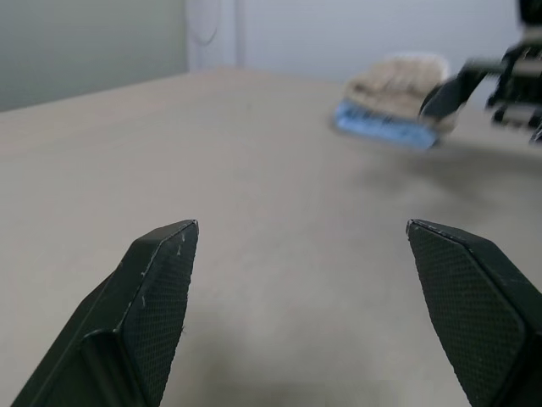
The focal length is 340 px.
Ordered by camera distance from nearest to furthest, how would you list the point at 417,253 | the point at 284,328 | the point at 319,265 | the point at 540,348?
the point at 540,348 < the point at 417,253 < the point at 284,328 < the point at 319,265

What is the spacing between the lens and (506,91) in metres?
0.258

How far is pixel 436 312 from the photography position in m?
0.086

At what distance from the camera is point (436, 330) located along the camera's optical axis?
3.36 inches

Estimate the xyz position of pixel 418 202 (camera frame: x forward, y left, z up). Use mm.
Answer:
(305, -135, 2)

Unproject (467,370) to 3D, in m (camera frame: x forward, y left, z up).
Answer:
(0.072, -0.043, -0.036)

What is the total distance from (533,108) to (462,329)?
25.5cm

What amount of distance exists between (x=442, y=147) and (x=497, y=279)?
41.0cm

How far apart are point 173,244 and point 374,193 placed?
0.873ft

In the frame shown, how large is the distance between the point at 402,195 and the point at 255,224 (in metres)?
0.143

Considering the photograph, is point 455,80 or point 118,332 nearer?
point 118,332

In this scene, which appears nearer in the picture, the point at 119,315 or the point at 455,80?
the point at 119,315

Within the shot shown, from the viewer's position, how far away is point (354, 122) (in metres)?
0.496

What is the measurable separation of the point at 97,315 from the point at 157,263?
1.6 centimetres

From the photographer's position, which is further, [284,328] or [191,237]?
[284,328]

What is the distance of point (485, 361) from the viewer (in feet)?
0.216

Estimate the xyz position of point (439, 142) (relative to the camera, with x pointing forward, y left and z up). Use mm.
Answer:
(441, -223, 83)

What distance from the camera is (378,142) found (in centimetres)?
44.3

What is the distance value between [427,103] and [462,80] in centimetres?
4.4

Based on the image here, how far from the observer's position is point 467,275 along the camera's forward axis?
72 millimetres

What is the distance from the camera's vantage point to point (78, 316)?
2.37 inches

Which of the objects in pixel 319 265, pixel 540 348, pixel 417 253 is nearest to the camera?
pixel 540 348

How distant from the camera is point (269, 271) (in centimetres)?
23.2
